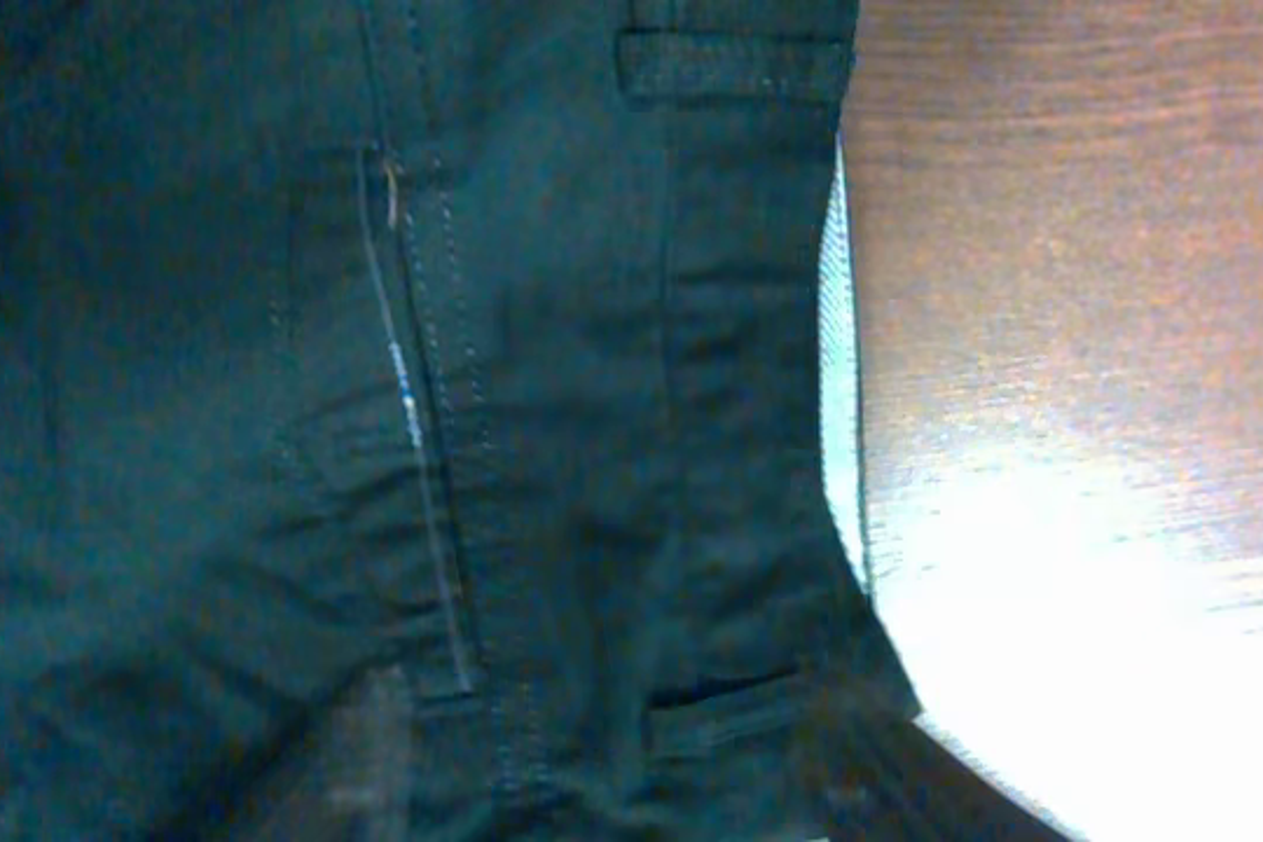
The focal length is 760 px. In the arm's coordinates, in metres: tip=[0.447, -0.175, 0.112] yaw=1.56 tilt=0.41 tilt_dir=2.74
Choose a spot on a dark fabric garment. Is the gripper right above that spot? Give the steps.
Dark fabric garment: pixel (164, 550)
Going straight down, the gripper lands at: (533, 505)
Offset right in the image ≈ -0.100 m
Offset up in the image ≈ -0.011 m
Image right, in the arm's axes = (cos(yaw), sin(yaw)) = (cos(1.56), sin(1.56)) = (0.011, 1.000)
Image up, in the arm's axes = (-sin(yaw), cos(yaw)) = (-1.000, 0.011)
Move = offset right × image right + offset up × image up = -0.100 × (0.011, 1.000) + (-0.011) × (-1.000, 0.011) = (0.010, -0.100) m
Target = tip + move = (0.447, -0.175) + (0.010, -0.100) = (0.457, -0.275) m
Distance to move = √(0.010² + (-0.100)²) = 0.100 m
Lined up (within 0.02 m)? 0.100 ≥ 0.02, so no
